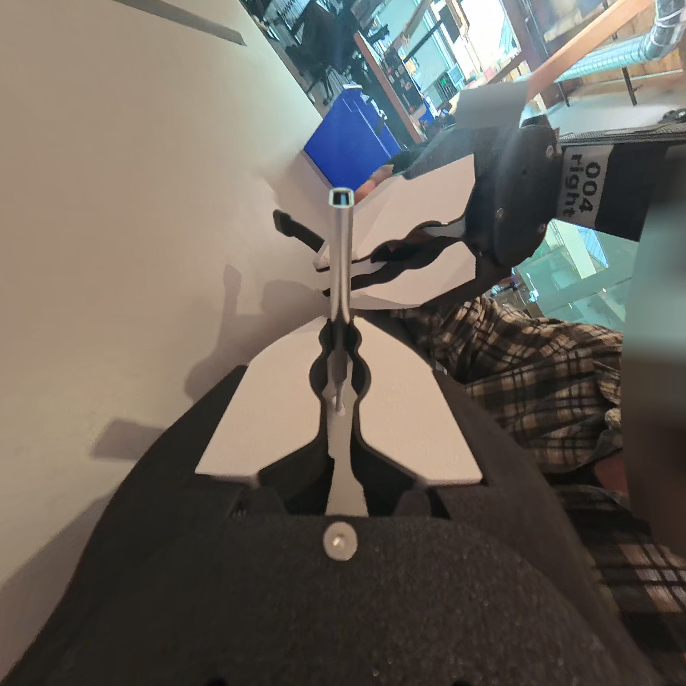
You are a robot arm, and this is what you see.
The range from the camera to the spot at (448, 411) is 80 mm.
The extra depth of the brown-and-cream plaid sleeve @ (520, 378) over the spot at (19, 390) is 294 mm.
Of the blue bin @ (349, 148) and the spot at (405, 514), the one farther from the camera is the blue bin @ (349, 148).
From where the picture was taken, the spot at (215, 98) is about 337 mm away.
